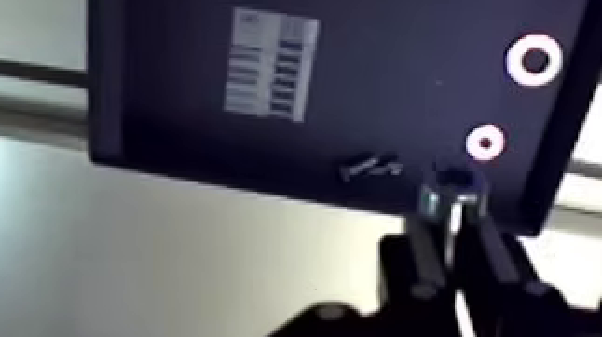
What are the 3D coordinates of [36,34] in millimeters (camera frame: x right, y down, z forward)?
(-125, -63, 318)

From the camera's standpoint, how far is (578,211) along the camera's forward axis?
1.129ft

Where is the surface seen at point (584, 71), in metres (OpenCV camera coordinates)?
(0.118, -0.041, 0.280)

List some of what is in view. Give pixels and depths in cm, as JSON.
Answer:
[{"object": "white barcode label", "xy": [273, 58], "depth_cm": 30.7}, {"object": "small nut", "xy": [483, 144], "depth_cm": 31.9}, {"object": "black tray", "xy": [170, 38], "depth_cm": 30.6}, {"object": "thin screw", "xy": [366, 162], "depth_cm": 32.6}, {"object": "washer", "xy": [532, 58], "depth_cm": 29.4}]

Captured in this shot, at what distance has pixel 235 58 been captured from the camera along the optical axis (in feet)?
1.012

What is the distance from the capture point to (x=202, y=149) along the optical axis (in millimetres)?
335

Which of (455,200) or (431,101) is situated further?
(431,101)

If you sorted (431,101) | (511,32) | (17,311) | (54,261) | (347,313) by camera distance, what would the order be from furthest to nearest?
(17,311) → (54,261) → (431,101) → (511,32) → (347,313)

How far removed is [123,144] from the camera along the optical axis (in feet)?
1.048

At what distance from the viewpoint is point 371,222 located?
34.6 centimetres

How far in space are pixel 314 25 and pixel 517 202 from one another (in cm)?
12.9

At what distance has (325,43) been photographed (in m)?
0.301

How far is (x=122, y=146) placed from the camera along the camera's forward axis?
0.316 meters

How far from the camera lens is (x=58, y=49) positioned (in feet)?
1.054

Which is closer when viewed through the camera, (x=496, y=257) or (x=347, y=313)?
(x=347, y=313)

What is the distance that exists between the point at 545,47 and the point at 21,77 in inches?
9.68

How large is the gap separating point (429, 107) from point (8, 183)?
0.711 feet

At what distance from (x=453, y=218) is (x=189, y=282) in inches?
9.27
